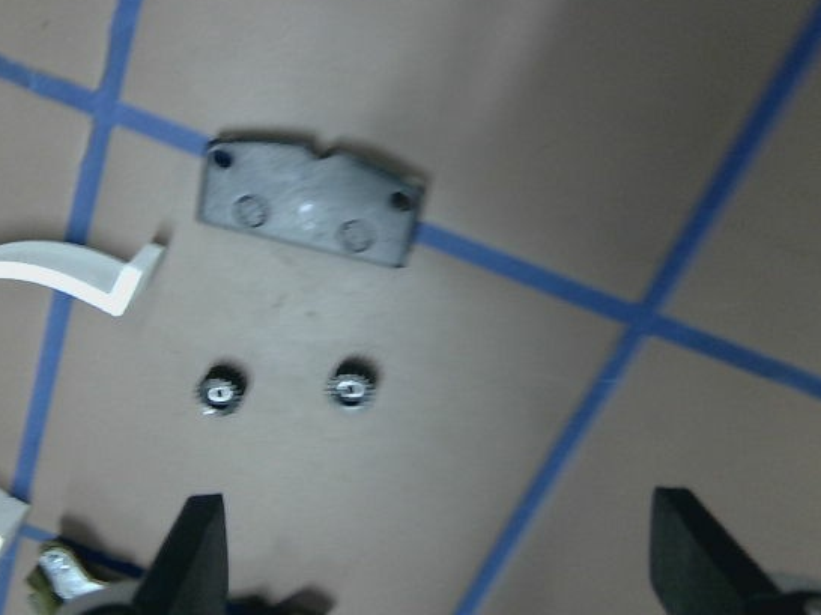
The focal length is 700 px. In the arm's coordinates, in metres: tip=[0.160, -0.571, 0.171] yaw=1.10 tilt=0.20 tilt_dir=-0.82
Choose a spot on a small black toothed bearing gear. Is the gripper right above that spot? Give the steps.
Small black toothed bearing gear: pixel (220, 390)
Going straight down, the gripper lands at: (432, 270)
Gap right in the image ≈ -0.106 m
Gap up in the image ≈ -0.065 m
Image right, in the arm's axes = (cos(yaw), sin(yaw)) = (cos(1.10), sin(1.10)) = (0.454, 0.891)
Image up, in the arm's axes = (-sin(yaw), cos(yaw)) = (-0.891, 0.454)
Move = gap right · image right + gap up · image up = -0.106 · (0.454, 0.891) + (-0.065) · (-0.891, 0.454) = (0.010, -0.124) m
Target = tip + move = (0.160, -0.571) + (0.010, -0.124) = (0.170, -0.695) m
Distance to move = √(0.010² + (-0.124)²) = 0.124 m
Lined up (within 0.02 m)? 0.124 ≥ 0.02, so no
